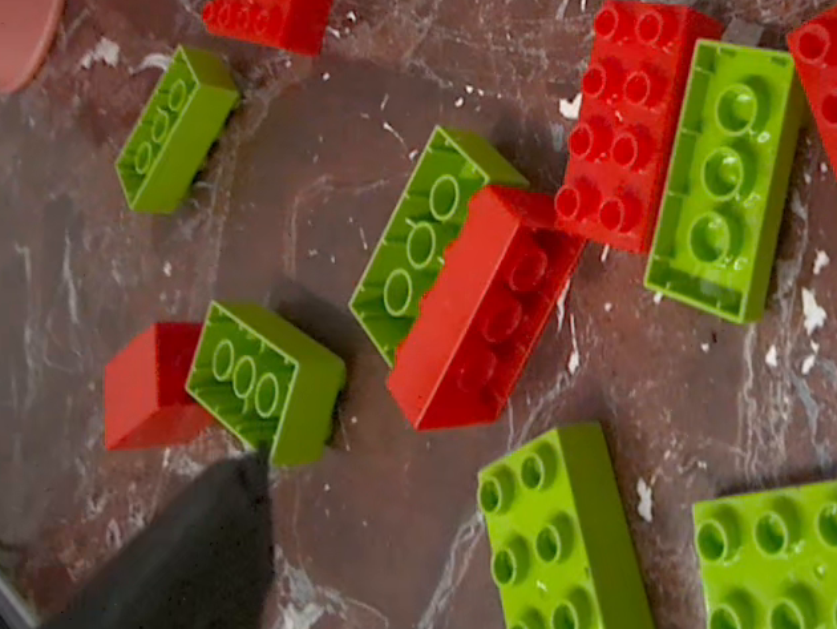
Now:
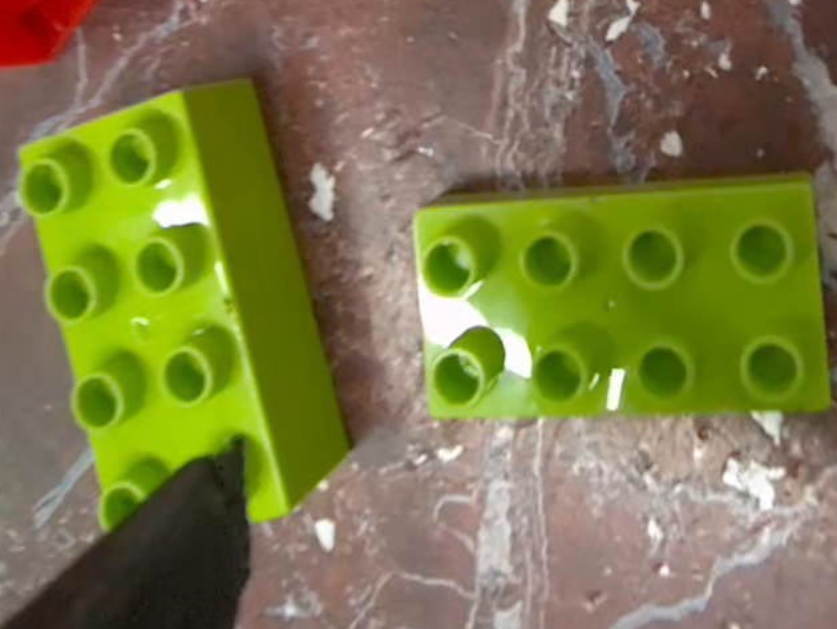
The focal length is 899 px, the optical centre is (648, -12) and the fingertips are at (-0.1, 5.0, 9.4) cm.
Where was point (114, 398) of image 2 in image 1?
out of view
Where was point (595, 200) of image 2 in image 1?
[799, 488]
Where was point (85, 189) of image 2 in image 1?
[511, 496]
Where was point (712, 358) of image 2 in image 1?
out of view
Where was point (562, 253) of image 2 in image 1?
[777, 528]
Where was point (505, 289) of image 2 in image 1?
[747, 558]
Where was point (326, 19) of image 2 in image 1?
[638, 377]
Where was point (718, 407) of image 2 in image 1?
out of view
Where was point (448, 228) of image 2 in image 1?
[710, 514]
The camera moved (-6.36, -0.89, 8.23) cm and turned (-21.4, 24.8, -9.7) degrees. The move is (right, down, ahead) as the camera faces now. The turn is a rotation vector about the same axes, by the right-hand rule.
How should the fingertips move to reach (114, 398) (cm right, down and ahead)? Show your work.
In image 1: out of view, so can't triangulate
Estimated depth: about 14.2 cm
Right of the camera: about -8.4 cm
Down from the camera: about 6.1 cm
From the fingertips = (right, down, depth) - fingertips = (-8.4, 6.1, 14.2) - (-0.1, 5.0, 9.4) = (-8.3, 1.1, 4.8) cm
Between the fingers? no
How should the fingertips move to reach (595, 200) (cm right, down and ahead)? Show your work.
In image 1: (799, 488)
Lens distortion: small
With the camera's turn undone = (799, 488) rotated by (21.4, -24.8, 9.7) degrees = (352, 101)
Shift in x = 352 - 595 = -243 px
Pixels from centre = 352 - 648 = -296 px
Depth = (focal length * move right - pixels from centre * move ahead) / shift = (899 * (-6.36) - (-296) * 8.23) / (-243) = (-5717.64 - (-2436.08)) / (-243) = -3281.56 / (-243) = 13.5 cm
Right of the camera: about -0.8 cm
Down from the camera: about 3.0 cm
From the fingertips = (right, down, depth) - fingertips = (-0.8, 3.0, 13.5) - (-0.1, 5.0, 9.4) = (-0.7, -2.0, 4.1) cm
Between the fingers? no
